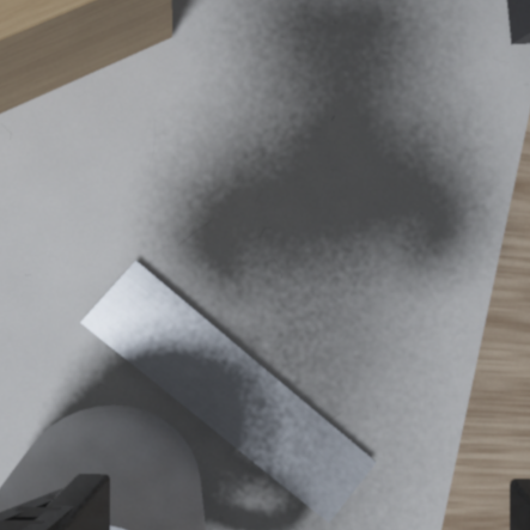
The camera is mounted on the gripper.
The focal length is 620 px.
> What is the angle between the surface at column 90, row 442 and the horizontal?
90 deg
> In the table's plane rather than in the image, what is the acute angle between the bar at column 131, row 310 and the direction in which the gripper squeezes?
41 deg
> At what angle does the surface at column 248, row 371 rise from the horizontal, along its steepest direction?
0 deg
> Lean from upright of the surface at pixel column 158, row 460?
0 deg
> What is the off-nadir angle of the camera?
8 deg
